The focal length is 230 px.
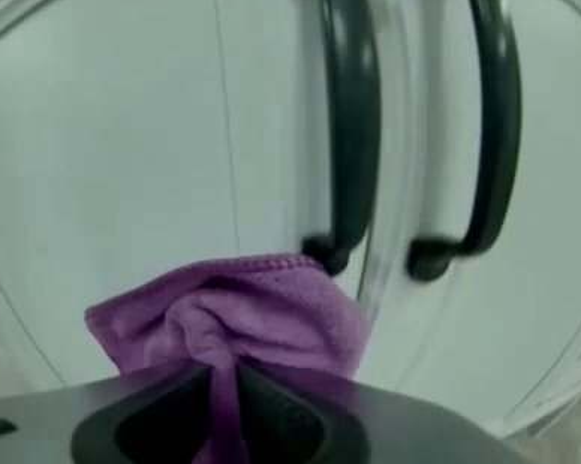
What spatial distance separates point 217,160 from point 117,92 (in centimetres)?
4.5

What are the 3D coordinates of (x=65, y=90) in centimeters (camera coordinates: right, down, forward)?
(-8.0, -5.8, 5.1)

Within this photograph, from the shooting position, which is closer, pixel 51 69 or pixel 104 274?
pixel 51 69

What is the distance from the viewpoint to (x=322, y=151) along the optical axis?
0.235 feet

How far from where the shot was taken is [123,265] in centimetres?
8.1

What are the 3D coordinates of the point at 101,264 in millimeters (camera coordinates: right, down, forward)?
(-87, 15, 80)

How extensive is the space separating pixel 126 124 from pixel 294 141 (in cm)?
5.8

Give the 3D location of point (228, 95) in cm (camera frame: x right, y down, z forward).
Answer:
(-1.7, -4.3, 6.2)

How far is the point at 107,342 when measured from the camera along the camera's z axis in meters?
0.09

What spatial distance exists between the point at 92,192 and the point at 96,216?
11 millimetres

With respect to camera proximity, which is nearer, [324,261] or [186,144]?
[186,144]

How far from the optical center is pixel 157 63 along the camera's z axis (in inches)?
2.17

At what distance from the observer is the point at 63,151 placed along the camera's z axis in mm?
59

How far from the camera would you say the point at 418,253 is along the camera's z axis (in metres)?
0.08

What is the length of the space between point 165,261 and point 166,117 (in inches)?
2.20

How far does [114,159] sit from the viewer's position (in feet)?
0.21

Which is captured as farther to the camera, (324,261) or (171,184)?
(324,261)

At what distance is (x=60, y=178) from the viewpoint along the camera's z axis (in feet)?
0.21

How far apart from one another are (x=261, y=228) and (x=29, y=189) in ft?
0.37

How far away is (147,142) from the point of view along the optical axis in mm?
64

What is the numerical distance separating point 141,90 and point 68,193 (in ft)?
0.18
